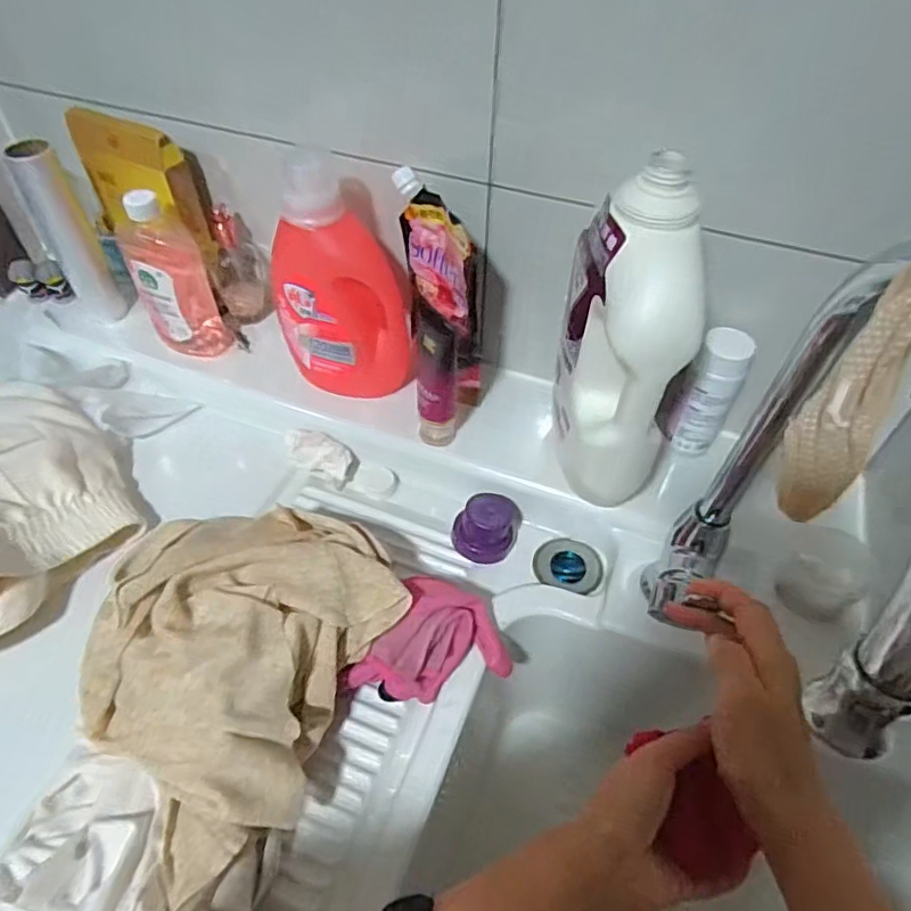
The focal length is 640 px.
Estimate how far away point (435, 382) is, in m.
0.592
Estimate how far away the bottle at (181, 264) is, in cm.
68.9
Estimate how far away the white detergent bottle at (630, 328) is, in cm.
49.3
